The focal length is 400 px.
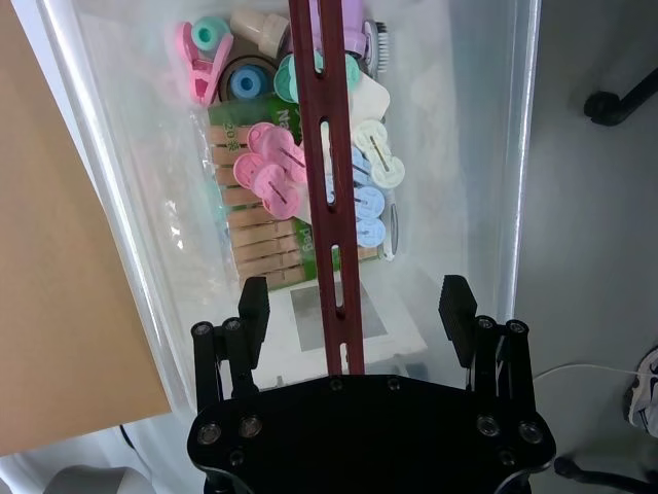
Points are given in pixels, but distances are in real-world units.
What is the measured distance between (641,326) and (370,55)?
132.0 centimetres

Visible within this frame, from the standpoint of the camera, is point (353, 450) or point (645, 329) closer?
point (353, 450)

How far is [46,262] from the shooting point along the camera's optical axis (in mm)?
367

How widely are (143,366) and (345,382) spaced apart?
1.202ft

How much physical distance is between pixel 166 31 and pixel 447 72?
0.667 feet

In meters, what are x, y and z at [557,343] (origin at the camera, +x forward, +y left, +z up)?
(1.163, -0.670, -0.278)

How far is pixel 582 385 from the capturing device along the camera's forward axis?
122.9 cm

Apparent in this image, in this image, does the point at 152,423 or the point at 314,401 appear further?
the point at 152,423

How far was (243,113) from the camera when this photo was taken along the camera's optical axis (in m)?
0.282

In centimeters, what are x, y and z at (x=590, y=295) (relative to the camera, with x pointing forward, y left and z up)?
(109.5, -72.2, -13.3)

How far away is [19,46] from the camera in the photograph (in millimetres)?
299

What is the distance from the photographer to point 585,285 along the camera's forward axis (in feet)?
3.524

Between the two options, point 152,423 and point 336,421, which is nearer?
point 336,421

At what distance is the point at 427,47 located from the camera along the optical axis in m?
0.289

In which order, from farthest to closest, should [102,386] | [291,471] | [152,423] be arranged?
[152,423] → [102,386] → [291,471]

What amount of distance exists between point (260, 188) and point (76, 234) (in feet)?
0.683

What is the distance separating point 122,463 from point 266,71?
63.7cm

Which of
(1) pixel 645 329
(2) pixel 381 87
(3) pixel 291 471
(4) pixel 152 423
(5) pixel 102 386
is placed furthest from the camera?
(1) pixel 645 329

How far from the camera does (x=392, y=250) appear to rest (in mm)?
350

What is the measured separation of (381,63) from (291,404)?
0.822 feet

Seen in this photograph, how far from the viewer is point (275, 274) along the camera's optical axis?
1.048ft

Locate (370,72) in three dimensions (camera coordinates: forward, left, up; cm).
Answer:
(28.7, -3.1, 12.5)

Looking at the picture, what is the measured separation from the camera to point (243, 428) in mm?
111
